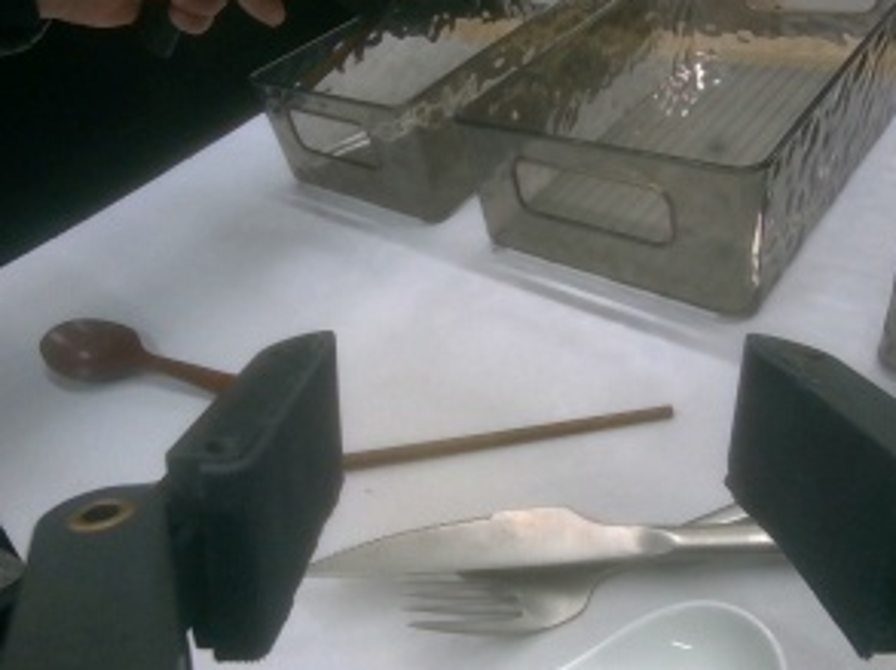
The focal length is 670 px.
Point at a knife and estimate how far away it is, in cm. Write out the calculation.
Position in the image: (524, 536)
Opposite edges: (540, 508), (543, 566)
Span in the image = √((543 - 540)² + (566 - 508)²) = 58 px
Physical span ≈ 1.9 cm
Distance from the camera = focal length · physical span / span in the image = 670 · 1.9 / 58 = 21.9 cm
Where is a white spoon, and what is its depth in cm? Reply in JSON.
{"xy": [695, 650], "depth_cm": 18.6}
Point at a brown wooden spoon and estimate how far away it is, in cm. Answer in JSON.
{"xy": [93, 350], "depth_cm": 35.1}
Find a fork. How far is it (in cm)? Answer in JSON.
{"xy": [503, 601], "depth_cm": 21.9}
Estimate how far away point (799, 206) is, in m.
0.285
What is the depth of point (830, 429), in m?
0.077
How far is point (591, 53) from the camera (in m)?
0.390
